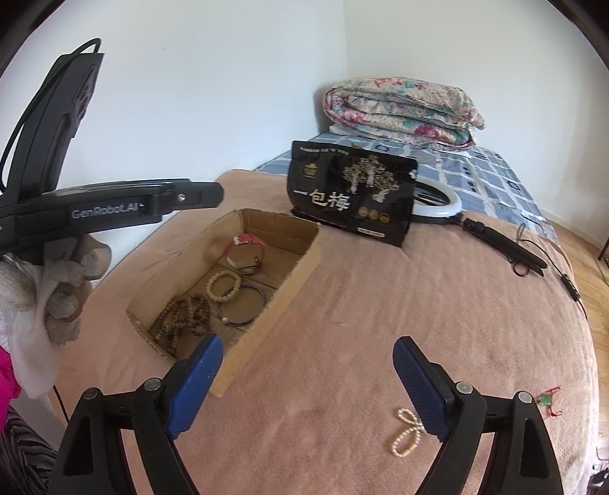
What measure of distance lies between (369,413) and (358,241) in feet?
0.931

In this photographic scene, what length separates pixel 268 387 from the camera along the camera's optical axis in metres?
0.229

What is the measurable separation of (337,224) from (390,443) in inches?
14.52

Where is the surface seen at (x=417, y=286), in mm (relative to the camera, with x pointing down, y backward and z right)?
(55, -327, 167)

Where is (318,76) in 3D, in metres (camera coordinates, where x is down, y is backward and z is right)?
(-0.855, -0.985, 0.067)

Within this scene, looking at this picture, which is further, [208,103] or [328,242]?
[208,103]

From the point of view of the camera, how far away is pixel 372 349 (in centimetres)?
25.6

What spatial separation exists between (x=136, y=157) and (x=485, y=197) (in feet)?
3.077

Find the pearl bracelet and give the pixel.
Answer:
(406, 433)

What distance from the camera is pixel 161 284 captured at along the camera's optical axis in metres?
0.303

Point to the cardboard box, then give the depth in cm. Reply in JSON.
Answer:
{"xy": [264, 322], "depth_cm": 25.1}

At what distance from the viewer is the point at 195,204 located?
0.151 m

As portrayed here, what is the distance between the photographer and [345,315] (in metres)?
0.298

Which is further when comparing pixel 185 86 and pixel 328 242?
pixel 185 86

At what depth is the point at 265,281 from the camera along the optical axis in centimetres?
34.9

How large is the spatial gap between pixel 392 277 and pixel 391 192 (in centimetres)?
13.7

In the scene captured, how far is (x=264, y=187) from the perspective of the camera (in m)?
0.608

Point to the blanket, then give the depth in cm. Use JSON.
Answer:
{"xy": [382, 310], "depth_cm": 29.9}

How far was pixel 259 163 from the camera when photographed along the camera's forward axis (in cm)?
82.1

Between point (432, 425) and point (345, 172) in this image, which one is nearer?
point (432, 425)
